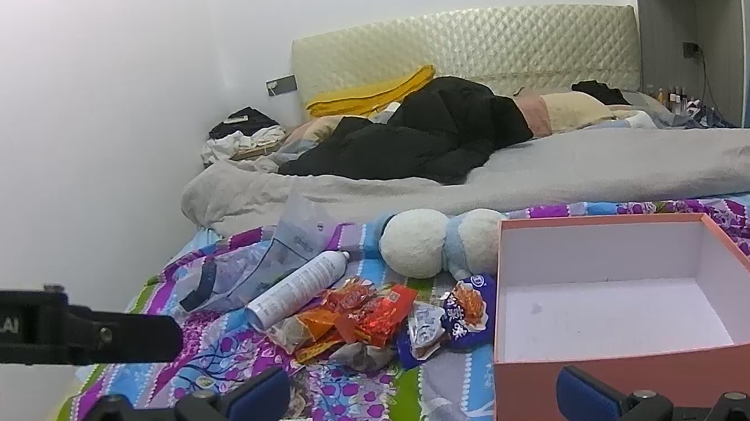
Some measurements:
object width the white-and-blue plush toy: 0.103 meters
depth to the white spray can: 0.723 meters
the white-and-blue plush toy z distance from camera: 0.668 meters
